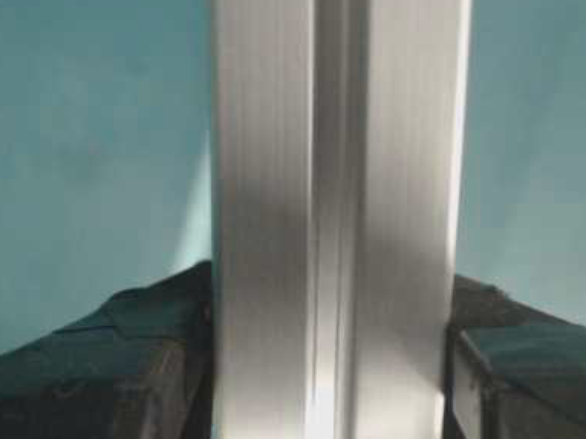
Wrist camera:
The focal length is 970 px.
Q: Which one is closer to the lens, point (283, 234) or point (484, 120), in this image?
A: point (283, 234)
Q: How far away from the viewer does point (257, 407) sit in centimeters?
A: roughly 12.2 cm
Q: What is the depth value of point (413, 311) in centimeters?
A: roughly 11.8 cm
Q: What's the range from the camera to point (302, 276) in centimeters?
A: roughly 11.8 cm
